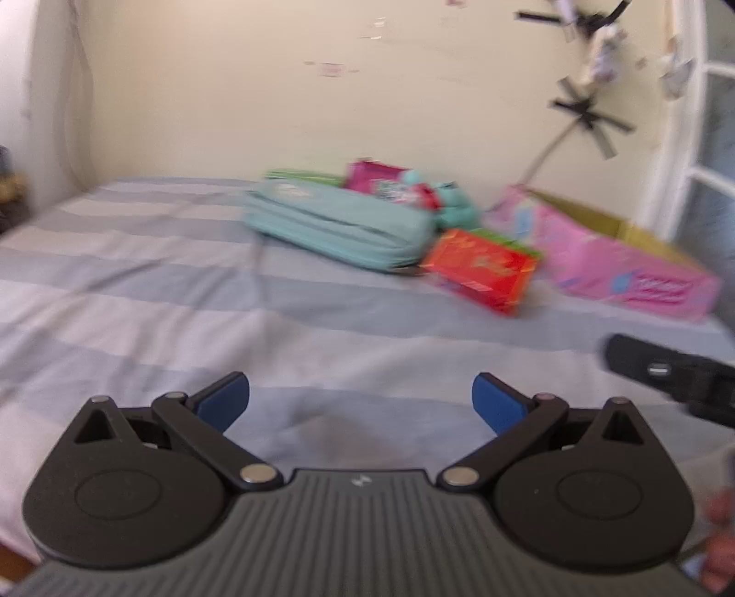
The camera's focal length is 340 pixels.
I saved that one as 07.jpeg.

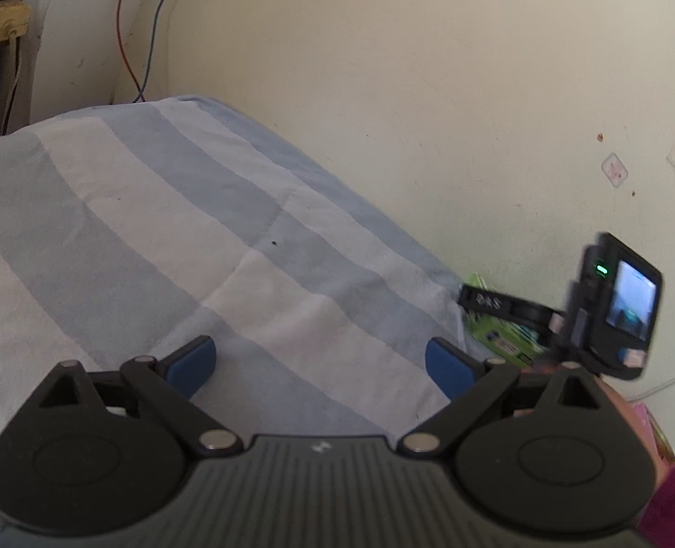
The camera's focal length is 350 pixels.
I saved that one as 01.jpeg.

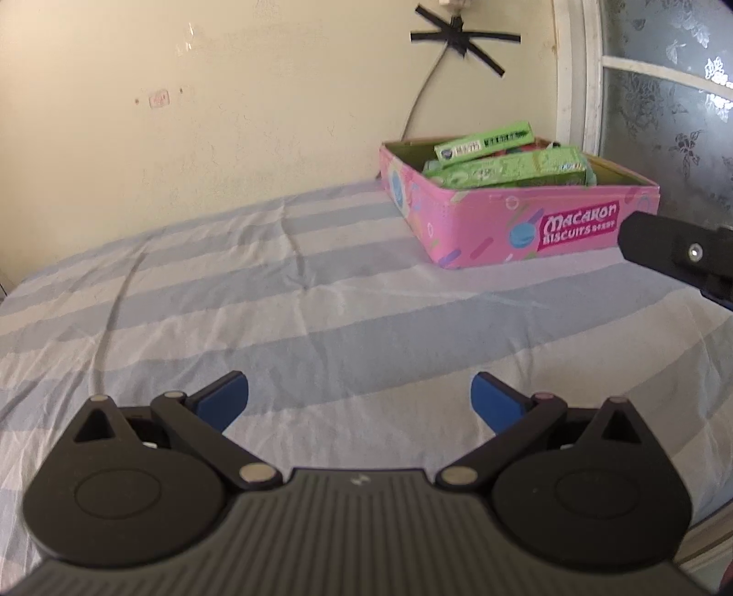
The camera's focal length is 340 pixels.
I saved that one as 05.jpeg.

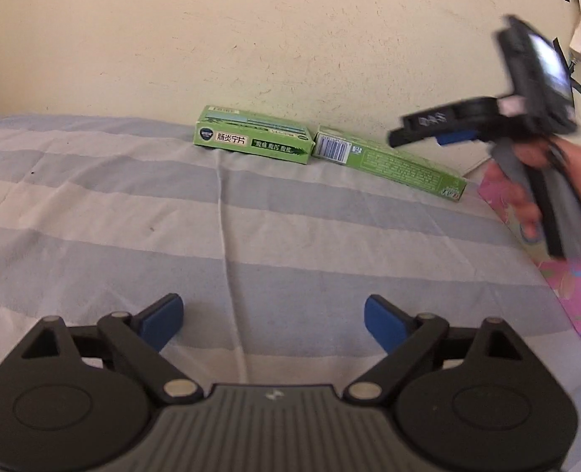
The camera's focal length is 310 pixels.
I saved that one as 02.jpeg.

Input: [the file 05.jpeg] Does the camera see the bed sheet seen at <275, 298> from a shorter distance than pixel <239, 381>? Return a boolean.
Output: false
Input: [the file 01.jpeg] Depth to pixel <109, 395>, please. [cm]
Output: 7.6
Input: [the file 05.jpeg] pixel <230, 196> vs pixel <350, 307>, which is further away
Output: pixel <230, 196>
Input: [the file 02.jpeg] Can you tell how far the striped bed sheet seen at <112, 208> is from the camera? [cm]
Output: 19.7
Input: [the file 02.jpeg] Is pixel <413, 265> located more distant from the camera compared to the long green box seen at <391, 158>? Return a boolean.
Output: false
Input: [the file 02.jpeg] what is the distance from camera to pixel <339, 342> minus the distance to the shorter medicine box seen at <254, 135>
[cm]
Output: -14.4
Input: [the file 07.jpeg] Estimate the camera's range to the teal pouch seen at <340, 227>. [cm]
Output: 32.8
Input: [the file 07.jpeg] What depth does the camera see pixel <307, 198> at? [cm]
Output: 37.1
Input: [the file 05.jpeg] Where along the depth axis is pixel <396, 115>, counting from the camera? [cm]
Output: 52.1
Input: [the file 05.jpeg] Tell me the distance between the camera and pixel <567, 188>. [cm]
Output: 26.1
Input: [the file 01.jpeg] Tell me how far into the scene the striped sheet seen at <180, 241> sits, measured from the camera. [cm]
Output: 18.2
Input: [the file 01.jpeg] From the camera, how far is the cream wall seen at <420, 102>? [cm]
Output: 29.2
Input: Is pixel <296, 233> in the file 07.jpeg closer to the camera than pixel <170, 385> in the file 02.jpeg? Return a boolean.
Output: false
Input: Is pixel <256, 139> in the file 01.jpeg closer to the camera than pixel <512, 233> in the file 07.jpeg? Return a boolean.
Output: true
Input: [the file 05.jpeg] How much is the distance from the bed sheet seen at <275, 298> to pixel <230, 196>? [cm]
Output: 34.6
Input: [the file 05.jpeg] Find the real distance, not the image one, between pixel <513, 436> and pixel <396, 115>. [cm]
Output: 56.3
